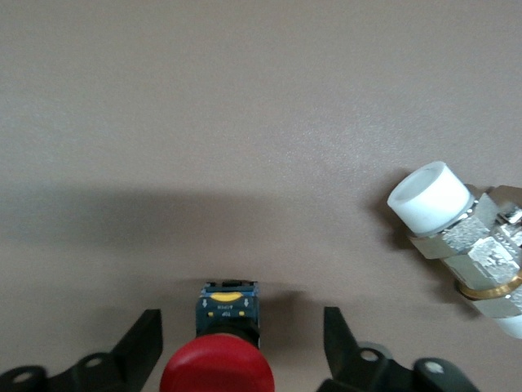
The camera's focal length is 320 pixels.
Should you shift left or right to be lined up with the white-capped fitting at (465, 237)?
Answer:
Right.
